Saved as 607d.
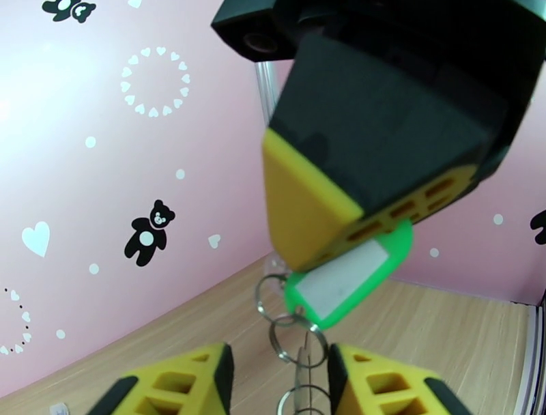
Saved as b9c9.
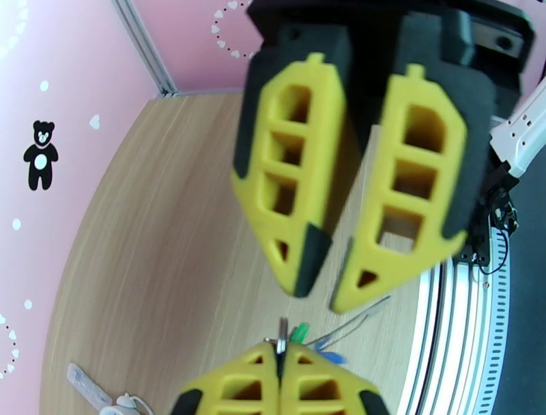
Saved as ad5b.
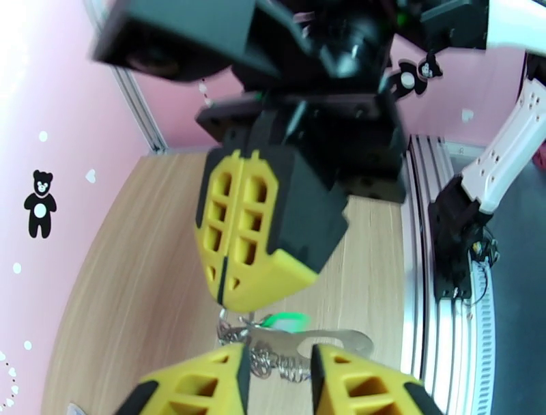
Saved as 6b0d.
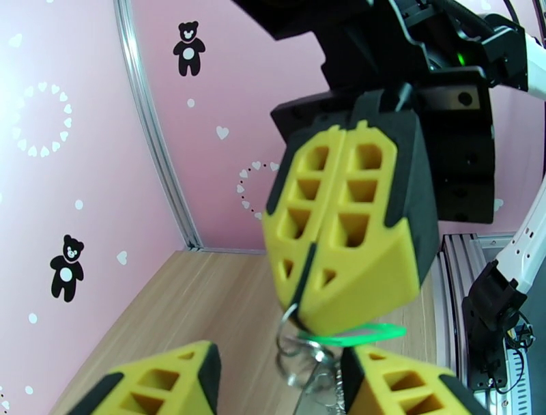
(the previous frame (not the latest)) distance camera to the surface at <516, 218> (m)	0.438
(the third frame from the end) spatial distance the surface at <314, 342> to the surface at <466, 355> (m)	0.229
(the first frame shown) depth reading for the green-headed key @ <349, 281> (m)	0.081
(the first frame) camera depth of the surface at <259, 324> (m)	0.521
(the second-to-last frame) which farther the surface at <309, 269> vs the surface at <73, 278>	surface at <73, 278>
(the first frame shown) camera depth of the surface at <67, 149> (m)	0.424
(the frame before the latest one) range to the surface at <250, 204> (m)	0.108
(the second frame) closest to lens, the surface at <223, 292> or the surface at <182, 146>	surface at <223, 292>
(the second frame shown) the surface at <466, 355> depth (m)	0.300
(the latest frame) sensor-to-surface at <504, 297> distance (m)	0.264
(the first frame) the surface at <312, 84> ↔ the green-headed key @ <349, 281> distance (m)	0.056
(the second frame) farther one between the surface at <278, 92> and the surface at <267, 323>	surface at <267, 323>
